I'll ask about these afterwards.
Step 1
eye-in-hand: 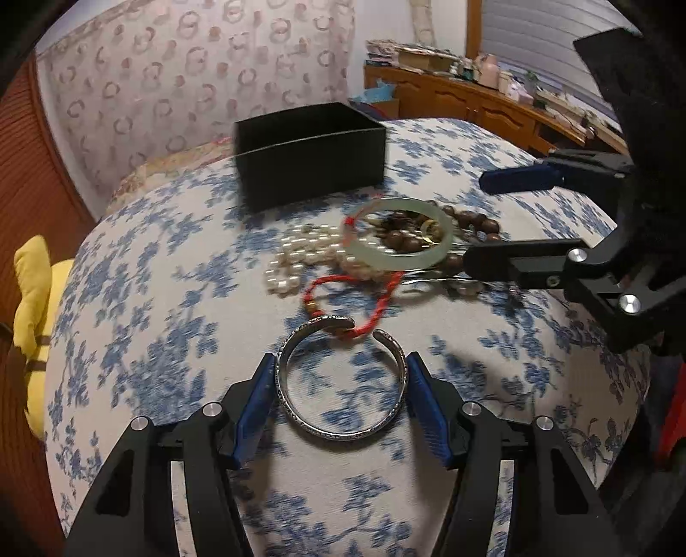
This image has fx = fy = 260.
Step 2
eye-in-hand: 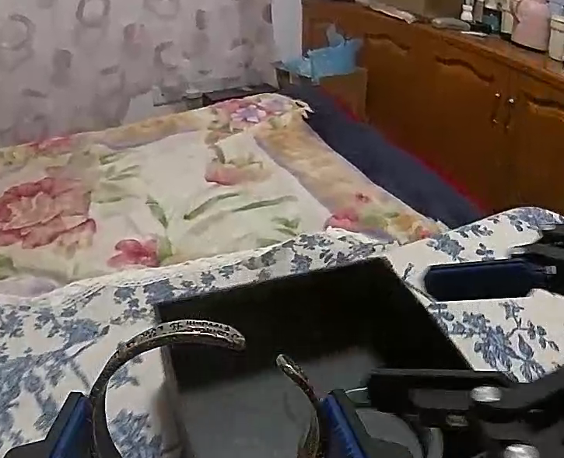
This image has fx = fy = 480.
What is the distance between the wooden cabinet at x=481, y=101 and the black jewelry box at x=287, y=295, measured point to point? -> Approximately 1471 mm.
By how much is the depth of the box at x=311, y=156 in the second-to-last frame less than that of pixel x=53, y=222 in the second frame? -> 695 mm.
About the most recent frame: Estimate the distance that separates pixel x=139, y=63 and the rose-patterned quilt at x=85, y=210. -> Approximately 1190 mm.
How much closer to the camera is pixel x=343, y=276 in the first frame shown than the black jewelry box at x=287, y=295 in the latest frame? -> 91 mm.
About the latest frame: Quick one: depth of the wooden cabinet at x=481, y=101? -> Approximately 1470 mm.
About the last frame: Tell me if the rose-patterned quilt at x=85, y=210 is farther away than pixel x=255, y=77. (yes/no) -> No.
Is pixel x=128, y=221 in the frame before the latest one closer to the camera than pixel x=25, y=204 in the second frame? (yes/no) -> Yes.
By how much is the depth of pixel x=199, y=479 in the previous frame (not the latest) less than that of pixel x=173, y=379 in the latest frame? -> 150 mm.
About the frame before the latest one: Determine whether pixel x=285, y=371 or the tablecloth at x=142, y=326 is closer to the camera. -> Pixel x=285, y=371.
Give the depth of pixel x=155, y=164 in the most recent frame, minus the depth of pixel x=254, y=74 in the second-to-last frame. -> -256 mm.
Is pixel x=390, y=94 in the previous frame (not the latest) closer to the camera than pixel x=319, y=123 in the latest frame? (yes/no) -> No.
